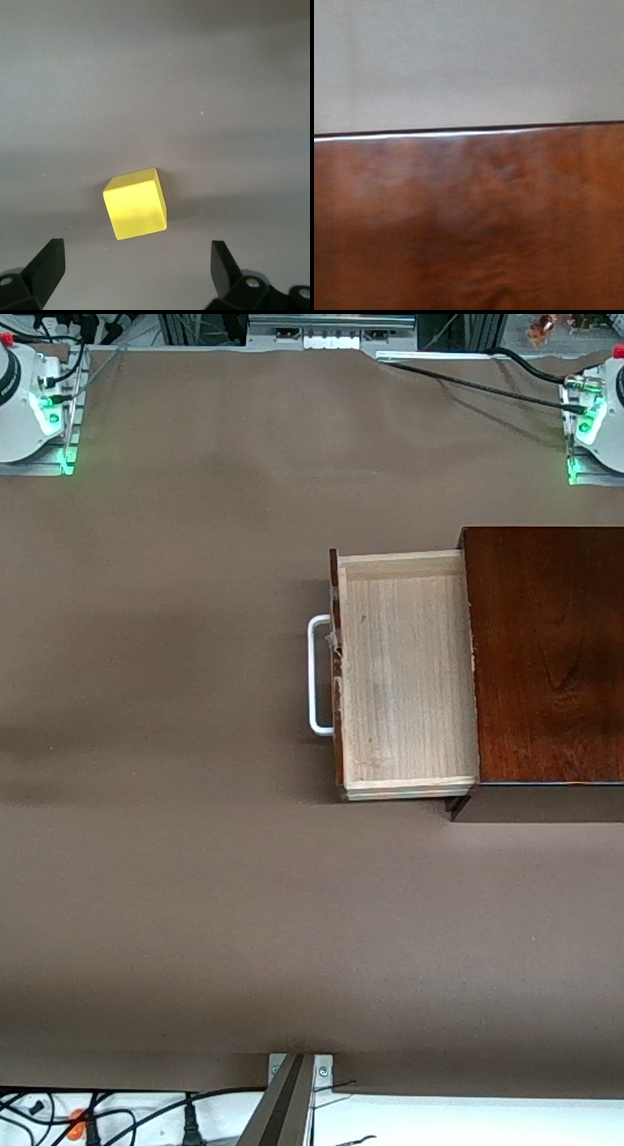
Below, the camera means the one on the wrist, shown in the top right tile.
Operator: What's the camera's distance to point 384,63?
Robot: About 54.0 cm.
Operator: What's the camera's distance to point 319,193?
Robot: About 33.6 cm.
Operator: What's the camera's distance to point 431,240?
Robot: About 34.8 cm.
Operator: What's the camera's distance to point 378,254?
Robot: About 34.3 cm.
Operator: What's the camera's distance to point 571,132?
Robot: About 35.5 cm.
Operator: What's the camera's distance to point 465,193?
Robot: About 34.9 cm.
